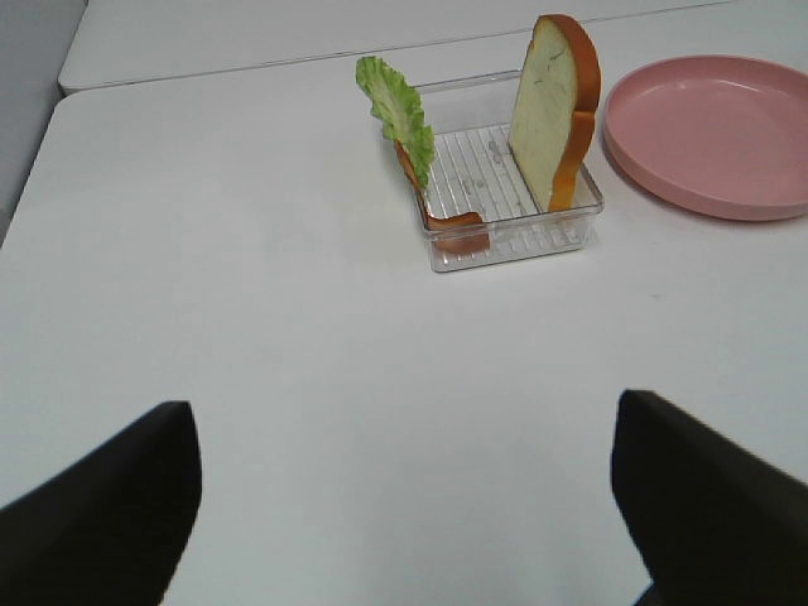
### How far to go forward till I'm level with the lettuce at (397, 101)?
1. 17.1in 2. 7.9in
1.

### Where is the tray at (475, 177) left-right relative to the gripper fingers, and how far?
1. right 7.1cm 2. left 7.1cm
1.

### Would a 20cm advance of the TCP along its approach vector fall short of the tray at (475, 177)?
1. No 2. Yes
2.

